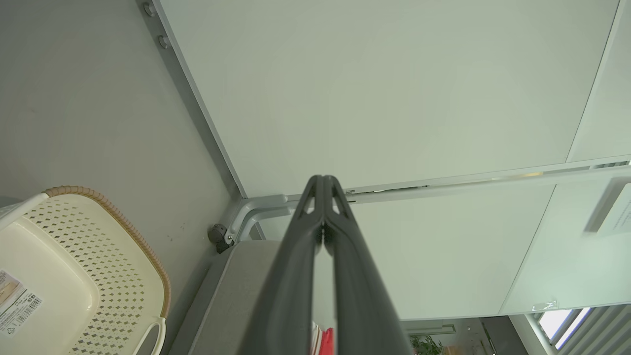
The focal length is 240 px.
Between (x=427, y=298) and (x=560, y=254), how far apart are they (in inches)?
25.14

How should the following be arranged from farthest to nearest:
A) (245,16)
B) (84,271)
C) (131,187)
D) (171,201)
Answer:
(171,201) → (245,16) → (131,187) → (84,271)

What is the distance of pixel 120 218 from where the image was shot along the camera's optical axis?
0.365m

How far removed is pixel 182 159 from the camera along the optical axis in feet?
2.396

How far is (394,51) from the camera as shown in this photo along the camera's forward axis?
0.626 metres

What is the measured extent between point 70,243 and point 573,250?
5.545 feet

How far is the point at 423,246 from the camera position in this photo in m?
1.046

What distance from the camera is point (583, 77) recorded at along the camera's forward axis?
2.014 feet

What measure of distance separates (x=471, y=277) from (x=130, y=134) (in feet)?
4.830

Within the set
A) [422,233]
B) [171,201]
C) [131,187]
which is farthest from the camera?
[422,233]

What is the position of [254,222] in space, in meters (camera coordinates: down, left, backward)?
(0.213, 0.249, -0.976)

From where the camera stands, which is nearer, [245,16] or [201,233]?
[245,16]

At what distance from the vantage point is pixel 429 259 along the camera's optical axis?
109.2 centimetres

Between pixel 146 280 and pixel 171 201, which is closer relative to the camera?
pixel 146 280

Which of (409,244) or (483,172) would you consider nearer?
(483,172)

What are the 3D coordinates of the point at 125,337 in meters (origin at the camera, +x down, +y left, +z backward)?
(0.284, 0.322, -0.388)

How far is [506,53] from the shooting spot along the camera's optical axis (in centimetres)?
60.3

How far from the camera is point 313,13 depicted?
0.591 metres

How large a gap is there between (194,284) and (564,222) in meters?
1.379

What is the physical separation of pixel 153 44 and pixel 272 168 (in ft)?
1.668

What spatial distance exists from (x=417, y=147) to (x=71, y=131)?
0.869m

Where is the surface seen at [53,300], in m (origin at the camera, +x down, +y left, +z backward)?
(0.217, 0.436, -0.369)

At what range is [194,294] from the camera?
2.323ft
